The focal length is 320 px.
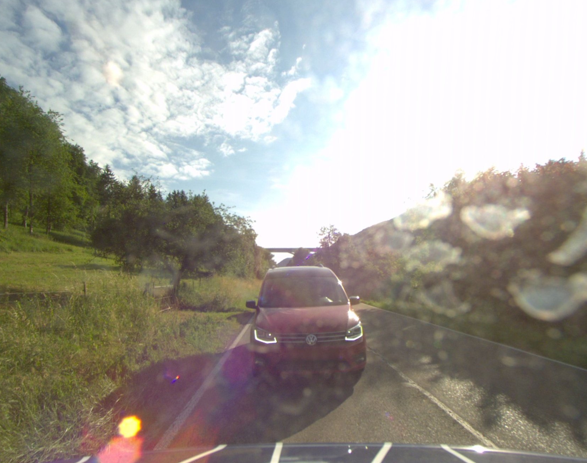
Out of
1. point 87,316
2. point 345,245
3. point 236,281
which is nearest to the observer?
point 87,316

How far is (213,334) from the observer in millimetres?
8950

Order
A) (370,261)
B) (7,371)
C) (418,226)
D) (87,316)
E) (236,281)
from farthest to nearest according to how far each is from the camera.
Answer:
(236,281) > (370,261) > (418,226) > (87,316) > (7,371)

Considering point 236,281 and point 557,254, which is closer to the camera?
point 557,254

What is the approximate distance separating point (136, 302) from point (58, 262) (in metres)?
23.8

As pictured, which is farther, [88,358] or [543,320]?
[543,320]

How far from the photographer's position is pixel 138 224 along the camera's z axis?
1810 centimetres

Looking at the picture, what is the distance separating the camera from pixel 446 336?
27.7ft

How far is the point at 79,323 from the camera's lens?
6.90 meters

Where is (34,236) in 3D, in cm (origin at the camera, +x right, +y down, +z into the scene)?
(-3294, 79, 3971)

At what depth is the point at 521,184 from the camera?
1333 centimetres

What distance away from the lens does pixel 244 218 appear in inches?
756

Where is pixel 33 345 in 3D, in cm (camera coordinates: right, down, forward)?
(-461, 201, 525)

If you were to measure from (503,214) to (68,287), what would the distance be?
23.5m

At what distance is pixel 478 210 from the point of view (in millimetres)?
14623

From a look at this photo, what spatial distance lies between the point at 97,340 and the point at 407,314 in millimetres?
10759

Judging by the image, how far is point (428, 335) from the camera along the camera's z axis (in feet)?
28.3

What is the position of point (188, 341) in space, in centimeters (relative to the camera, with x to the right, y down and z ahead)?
(-263, 273, 753)

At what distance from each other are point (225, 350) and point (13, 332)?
4.04 metres

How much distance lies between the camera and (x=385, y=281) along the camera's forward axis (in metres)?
23.6

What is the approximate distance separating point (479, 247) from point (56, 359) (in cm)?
1540

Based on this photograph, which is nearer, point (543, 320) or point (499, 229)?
point (543, 320)

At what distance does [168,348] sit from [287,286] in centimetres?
291
